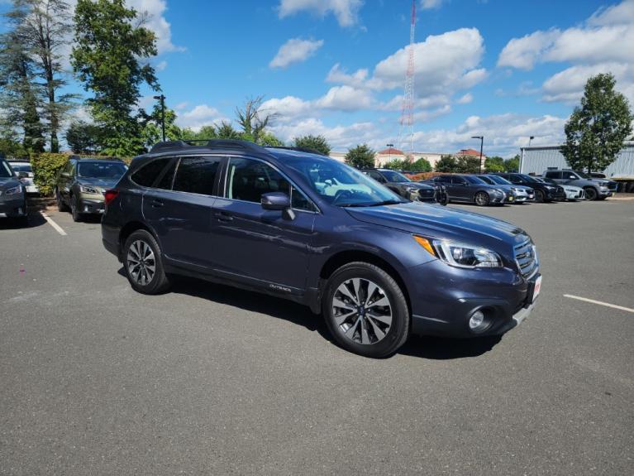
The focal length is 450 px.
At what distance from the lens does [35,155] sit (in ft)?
56.1

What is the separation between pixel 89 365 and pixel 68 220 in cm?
996

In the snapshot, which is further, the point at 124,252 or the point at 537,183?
the point at 537,183

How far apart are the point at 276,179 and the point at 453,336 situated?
81.3 inches

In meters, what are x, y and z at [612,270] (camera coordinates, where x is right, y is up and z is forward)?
(4.76, -0.52, 7.25)

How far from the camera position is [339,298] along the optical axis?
12.3 ft

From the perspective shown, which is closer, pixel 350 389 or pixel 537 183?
pixel 350 389

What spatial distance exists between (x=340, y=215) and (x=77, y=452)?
241 centimetres

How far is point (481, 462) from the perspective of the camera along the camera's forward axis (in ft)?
7.82

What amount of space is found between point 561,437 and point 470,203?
72.9 ft

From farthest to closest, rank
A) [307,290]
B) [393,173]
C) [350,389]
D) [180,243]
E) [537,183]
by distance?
1. [537,183]
2. [393,173]
3. [180,243]
4. [307,290]
5. [350,389]

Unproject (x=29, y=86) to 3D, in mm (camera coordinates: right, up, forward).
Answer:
(-19864, 10446, 31062)

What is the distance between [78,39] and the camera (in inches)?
1412

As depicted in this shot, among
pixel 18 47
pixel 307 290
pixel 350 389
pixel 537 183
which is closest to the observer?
pixel 350 389

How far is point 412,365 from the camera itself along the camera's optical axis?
354 cm

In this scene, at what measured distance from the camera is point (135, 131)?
3816 cm

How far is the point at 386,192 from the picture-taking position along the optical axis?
15.9ft

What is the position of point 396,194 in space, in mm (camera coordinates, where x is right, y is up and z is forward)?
(886, 489, 5023)

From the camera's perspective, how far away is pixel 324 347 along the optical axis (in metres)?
3.87

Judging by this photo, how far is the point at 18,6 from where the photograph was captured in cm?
3075

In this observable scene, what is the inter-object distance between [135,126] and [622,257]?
37.8m

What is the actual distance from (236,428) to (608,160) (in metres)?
44.5
